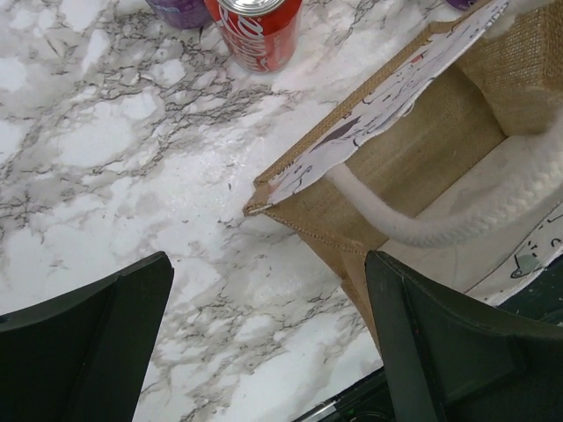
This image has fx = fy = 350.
fingertip distance (the red can at x=259, y=30): 6 inches.
the purple can at x=180, y=13 lateral offset from the jaws: Left 3 inches.
side shift to align with the canvas bag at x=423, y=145: Right 5 inches.
end effector to the canvas bag axial: 7 inches.
